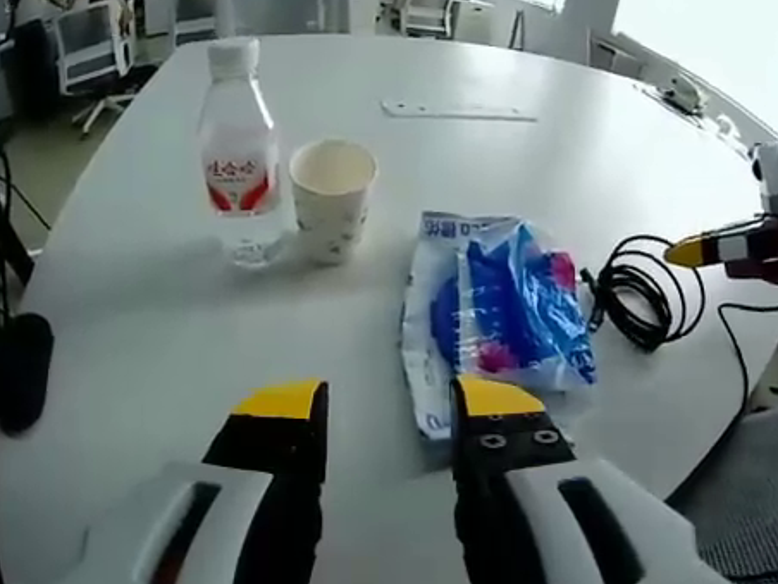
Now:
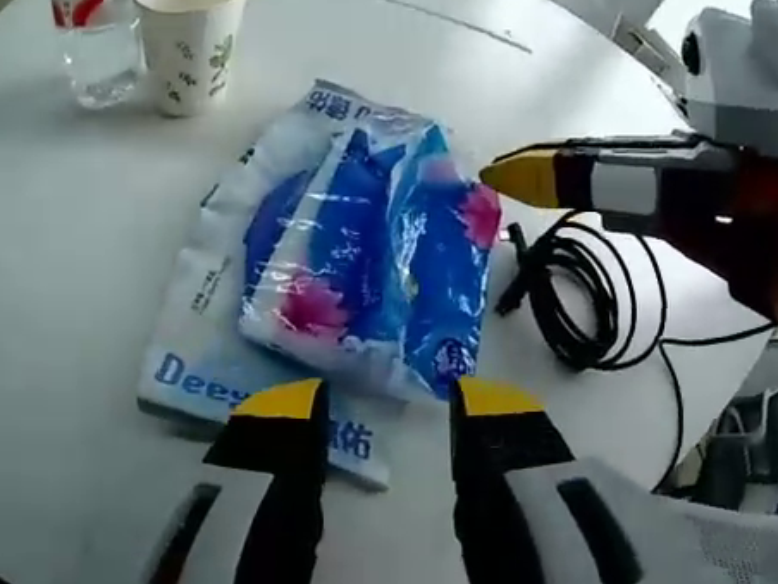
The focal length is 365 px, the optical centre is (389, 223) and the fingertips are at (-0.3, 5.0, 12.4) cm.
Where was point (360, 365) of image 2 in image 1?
[538, 376]
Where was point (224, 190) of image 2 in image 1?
[409, 308]
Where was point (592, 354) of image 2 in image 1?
[660, 334]
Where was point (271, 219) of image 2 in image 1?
[447, 316]
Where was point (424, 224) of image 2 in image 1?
[538, 289]
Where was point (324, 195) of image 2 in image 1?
[472, 291]
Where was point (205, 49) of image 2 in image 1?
[360, 213]
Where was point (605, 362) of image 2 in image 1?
[671, 336]
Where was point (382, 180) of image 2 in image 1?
[502, 269]
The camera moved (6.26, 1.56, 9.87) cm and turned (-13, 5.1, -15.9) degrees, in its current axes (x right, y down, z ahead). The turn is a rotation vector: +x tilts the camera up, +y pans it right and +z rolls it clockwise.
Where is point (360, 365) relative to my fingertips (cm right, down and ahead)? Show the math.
In image 1: (538, 376)
Lens distortion: too large to triangulate
Depth ≈ 12.7 cm
Right of the camera ≈ -1.1 cm
Down from the camera ≈ 5.3 cm
From the fingertips = (right, down, depth) - fingertips = (-1.1, 5.3, 12.7) - (-0.3, 5.0, 12.4) = (-0.8, 0.3, 0.3) cm
Between the fingers? yes
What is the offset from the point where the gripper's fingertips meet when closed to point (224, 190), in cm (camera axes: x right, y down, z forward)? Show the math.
In image 1: (409, 308)
Lens distortion: too large to triangulate
Depth ≈ 16.4 cm
Right of the camera ≈ -8.0 cm
Down from the camera ≈ -1.6 cm
From the fingertips = (right, down, depth) - fingertips = (-8.0, -1.6, 16.4) - (-0.3, 5.0, 12.4) = (-7.7, -6.6, 4.0) cm
Between the fingers? no
